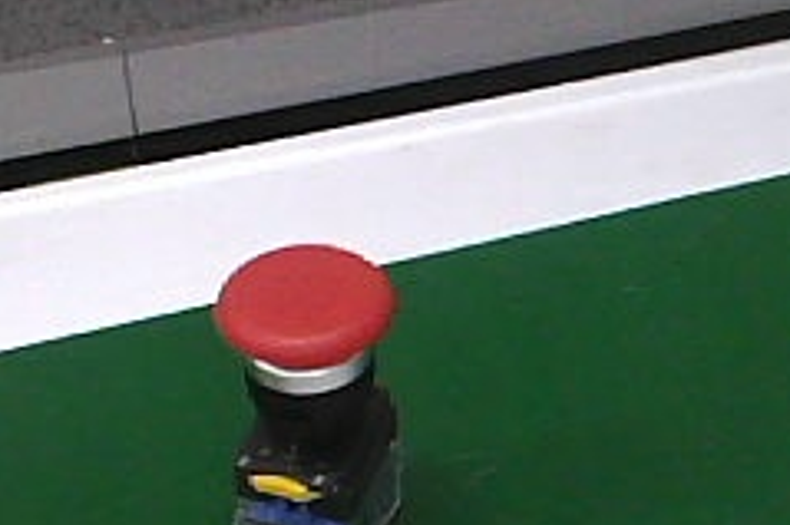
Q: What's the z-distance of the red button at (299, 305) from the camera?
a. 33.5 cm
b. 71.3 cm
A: a. 33.5 cm
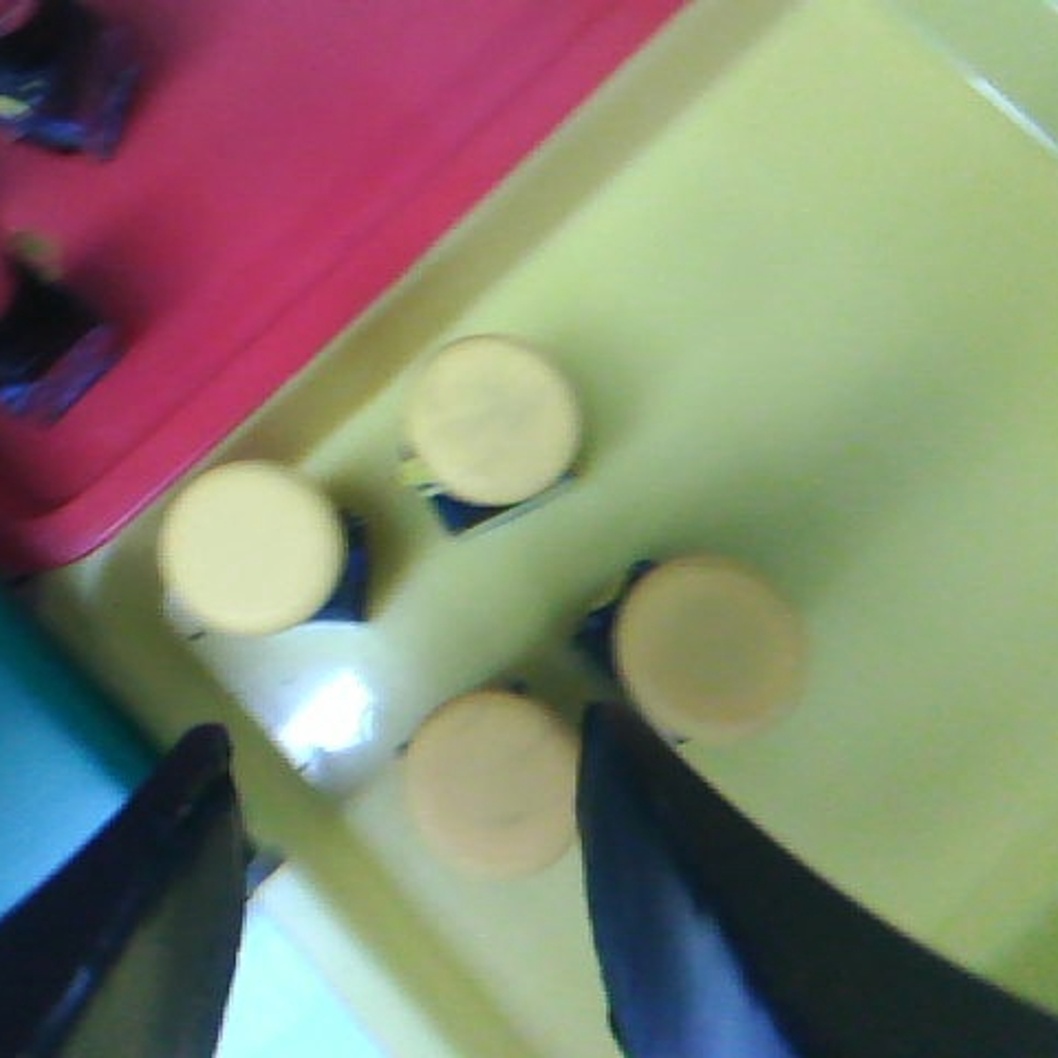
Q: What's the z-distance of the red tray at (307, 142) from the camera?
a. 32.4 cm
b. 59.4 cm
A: a. 32.4 cm
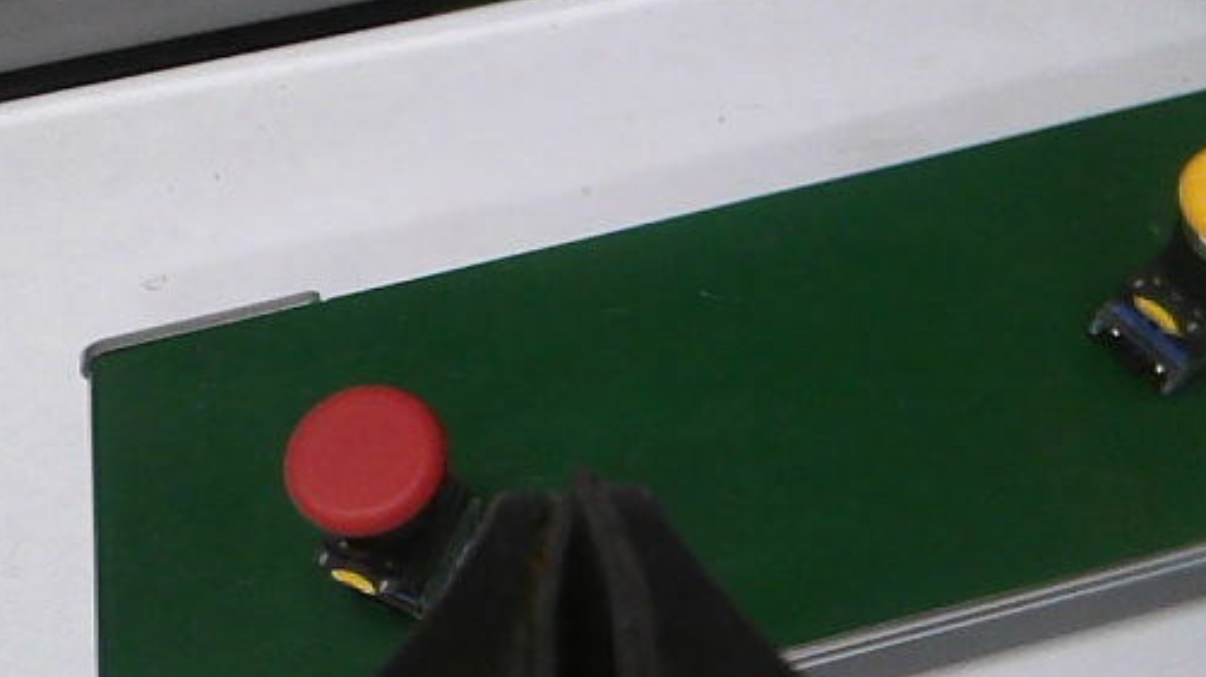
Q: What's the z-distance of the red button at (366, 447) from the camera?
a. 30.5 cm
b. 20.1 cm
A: a. 30.5 cm
